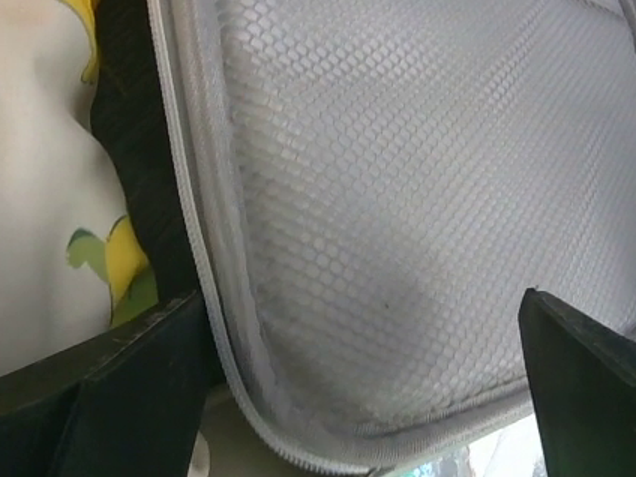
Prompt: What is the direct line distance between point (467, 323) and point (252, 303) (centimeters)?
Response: 6.6 centimeters or so.

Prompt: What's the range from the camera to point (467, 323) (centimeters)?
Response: Roughly 16.7 centimeters from the viewpoint.

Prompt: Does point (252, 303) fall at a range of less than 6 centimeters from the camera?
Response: No

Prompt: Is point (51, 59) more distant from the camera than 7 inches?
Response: No

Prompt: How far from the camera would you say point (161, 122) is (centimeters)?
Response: Its depth is about 19.4 centimeters.

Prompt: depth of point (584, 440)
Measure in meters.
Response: It's about 0.099 meters away.

